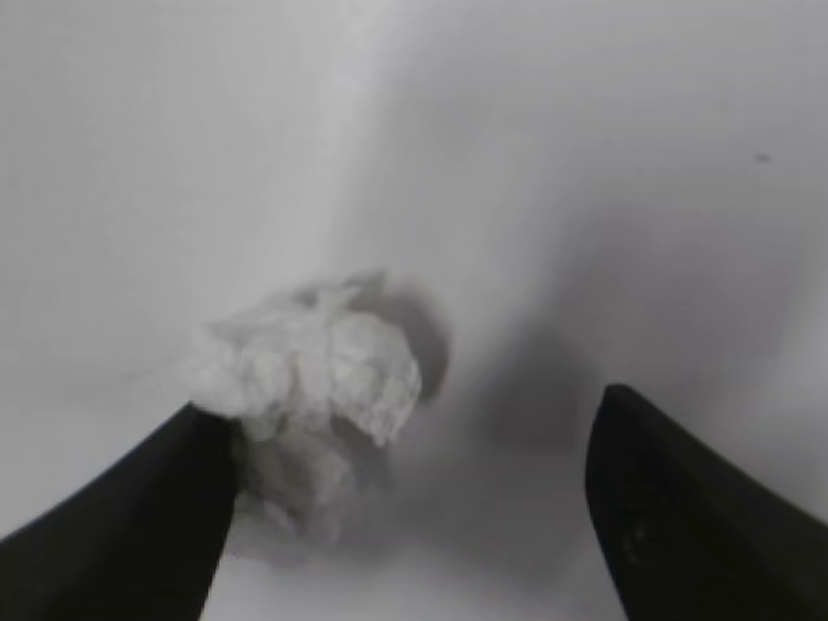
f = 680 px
How far should you strafe to line up with the paper wad located at 309,388 in m? Left 0.018 m
wrist view, fingers at the paper wad located at 309,388, up or down? Up
